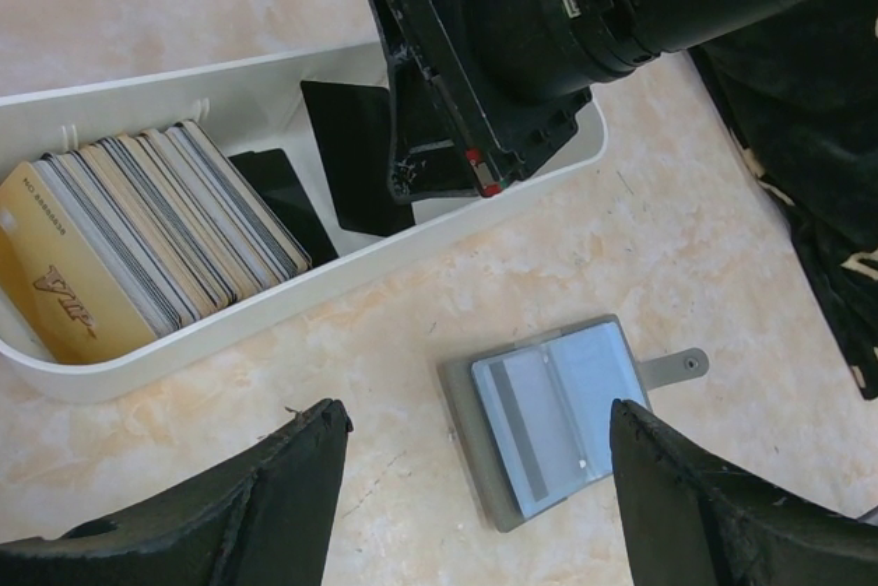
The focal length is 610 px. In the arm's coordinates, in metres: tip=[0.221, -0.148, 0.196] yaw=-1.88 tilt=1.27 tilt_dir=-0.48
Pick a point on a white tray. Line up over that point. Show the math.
White tray: pixel (238, 97)
Spot straight below the gripper: (293, 488)
Offset right in the image: about -0.060 m
Offset up in the image: about 0.168 m
Image right, in the arm's axes = (cos(yaw), sin(yaw)) = (cos(-1.88), sin(-1.88)) = (-0.304, -0.953)
Image up, in the arm's axes = (-sin(yaw), cos(yaw)) = (0.953, -0.304)
Move = offset right * image right + offset up * image up = -0.060 * (-0.304, -0.953) + 0.168 * (0.953, -0.304) = (0.178, 0.006) m
Target = tip + move = (0.221, -0.148) + (0.178, 0.006) = (0.399, -0.142) m
Distance to move = sqrt(0.178^2 + 0.006^2) = 0.178 m
Lined up before moving (within 0.02 m)? 0.178 >= 0.02, so no
